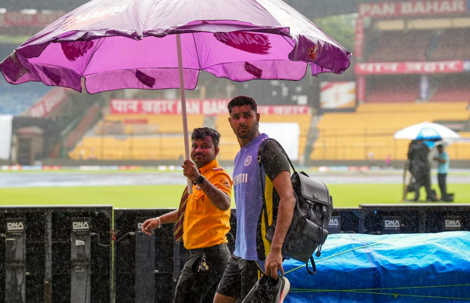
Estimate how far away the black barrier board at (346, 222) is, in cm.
537.5
